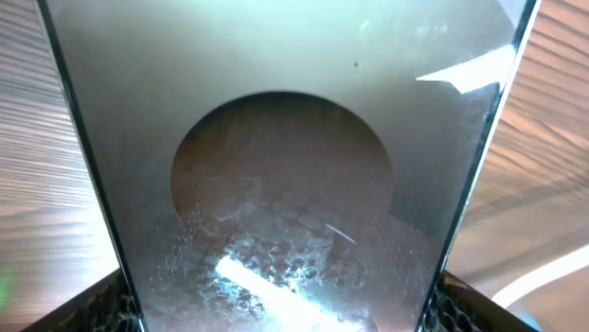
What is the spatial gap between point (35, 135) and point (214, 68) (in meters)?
0.151

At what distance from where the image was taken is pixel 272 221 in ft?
0.291

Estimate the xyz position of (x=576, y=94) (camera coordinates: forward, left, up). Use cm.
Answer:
(23.5, -19.2, 4.8)

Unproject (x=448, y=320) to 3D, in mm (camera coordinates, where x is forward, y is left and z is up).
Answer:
(80, -36, -36)

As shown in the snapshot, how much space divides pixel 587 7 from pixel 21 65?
276 mm

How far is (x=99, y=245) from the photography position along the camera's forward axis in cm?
24.7

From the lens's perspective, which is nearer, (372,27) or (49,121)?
(372,27)

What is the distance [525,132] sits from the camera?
0.838 feet

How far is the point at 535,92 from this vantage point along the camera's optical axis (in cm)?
22.5

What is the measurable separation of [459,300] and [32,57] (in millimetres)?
175

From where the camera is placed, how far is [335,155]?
8.0 cm

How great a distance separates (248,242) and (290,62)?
0.048 meters

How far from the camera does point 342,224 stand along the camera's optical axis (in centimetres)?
9.1

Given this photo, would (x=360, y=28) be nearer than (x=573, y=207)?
Yes

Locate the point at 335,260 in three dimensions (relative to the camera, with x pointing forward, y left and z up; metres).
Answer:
(0.096, -0.011, -0.026)

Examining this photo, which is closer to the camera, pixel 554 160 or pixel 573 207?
pixel 554 160

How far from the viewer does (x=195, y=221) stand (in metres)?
0.085

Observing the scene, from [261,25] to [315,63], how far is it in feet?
0.041

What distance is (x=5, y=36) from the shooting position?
5.16 inches

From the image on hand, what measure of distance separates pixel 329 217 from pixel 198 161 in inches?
1.43

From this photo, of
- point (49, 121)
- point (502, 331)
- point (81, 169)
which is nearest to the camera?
point (502, 331)

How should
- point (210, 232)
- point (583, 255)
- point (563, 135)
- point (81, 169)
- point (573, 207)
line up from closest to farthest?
1. point (210, 232)
2. point (81, 169)
3. point (563, 135)
4. point (573, 207)
5. point (583, 255)

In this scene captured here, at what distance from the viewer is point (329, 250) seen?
95 millimetres
